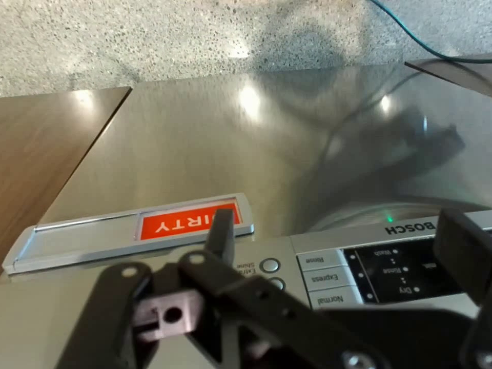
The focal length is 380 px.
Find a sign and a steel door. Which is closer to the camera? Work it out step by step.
Sign: pixel (129, 232), depth ≈ 27.6 cm
Steel door: pixel (199, 143), depth ≈ 45.4 cm
Comparison: 27.6 < 45.4
Closer to the camera: sign
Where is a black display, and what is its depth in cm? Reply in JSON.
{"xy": [388, 279], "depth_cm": 22.2}
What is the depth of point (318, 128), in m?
0.49
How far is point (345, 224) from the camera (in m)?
0.28
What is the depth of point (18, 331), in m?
0.21
